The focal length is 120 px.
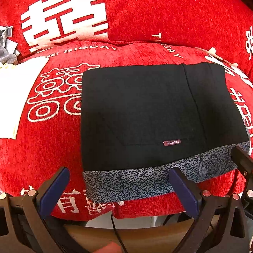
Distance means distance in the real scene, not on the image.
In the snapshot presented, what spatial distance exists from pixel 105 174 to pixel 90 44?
444 millimetres

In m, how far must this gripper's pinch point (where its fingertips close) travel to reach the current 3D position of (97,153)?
0.026

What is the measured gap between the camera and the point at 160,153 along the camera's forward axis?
0.423 ft

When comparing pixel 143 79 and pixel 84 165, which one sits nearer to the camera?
pixel 84 165

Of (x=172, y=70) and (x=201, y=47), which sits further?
(x=201, y=47)

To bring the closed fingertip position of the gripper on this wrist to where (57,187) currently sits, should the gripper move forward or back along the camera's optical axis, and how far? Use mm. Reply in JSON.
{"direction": "back", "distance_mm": 52}

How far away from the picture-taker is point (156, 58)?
303 mm

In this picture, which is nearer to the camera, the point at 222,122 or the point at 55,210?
the point at 222,122

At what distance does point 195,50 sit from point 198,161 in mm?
469

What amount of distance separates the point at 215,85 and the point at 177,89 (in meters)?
0.080

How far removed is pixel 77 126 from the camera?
0.645 feet

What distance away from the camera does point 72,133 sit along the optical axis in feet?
0.624

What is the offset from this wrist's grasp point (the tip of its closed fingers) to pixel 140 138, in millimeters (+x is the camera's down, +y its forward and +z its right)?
(-28, 8, 25)

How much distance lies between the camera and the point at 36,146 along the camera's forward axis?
0.172 m

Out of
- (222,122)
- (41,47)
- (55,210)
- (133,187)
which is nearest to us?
(133,187)

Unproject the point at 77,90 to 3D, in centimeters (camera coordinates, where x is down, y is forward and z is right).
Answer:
(-7.7, 23.1, -10.3)

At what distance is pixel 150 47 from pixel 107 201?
1.455 ft

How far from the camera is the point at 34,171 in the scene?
15.9cm

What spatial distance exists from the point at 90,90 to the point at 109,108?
4.6cm

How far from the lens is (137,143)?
0.134 m

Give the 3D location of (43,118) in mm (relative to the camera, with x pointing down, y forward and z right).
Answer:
(-18, 193, -159)

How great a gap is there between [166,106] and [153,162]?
0.245 feet

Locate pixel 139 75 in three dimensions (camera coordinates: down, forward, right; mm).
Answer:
(-80, 174, 21)

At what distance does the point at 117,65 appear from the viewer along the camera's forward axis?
315 millimetres

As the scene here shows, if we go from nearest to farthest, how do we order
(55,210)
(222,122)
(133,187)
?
(133,187) → (222,122) → (55,210)

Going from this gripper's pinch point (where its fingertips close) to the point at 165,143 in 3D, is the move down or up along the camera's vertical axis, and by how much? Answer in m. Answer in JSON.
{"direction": "up", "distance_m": 0.023}

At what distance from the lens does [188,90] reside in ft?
0.521
